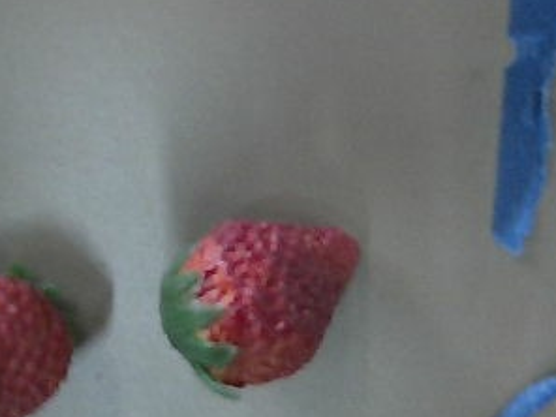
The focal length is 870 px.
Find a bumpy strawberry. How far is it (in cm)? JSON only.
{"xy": [250, 299], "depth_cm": 15.5}
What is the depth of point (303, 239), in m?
0.168
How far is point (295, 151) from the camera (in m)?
0.172
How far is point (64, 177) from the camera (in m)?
0.177
